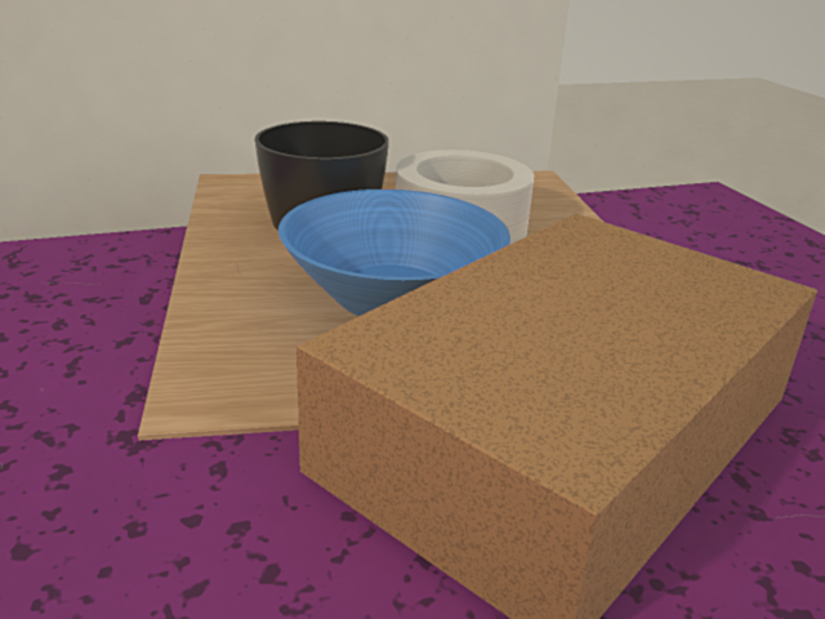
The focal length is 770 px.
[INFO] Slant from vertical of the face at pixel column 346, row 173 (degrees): 5
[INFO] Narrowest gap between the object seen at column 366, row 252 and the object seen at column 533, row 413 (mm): 17
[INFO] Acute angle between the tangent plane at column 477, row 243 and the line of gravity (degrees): 37
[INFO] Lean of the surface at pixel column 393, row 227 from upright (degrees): 38
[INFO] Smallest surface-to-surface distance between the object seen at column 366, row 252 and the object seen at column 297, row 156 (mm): 15
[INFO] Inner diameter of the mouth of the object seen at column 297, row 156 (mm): 96
